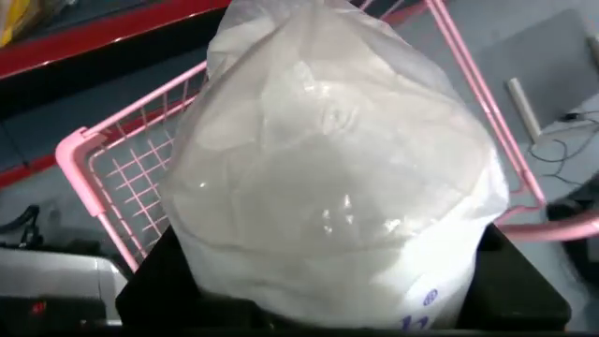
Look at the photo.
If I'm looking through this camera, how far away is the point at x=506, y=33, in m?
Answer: approximately 1.387 m
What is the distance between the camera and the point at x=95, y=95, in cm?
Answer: approximately 86.9 cm
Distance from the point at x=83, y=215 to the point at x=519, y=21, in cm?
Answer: approximately 193.8 cm
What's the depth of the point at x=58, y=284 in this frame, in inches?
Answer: approximately 27.6 in
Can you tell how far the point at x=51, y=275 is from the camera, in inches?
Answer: approximately 27.5 in
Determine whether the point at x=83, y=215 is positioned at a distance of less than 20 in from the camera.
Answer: no
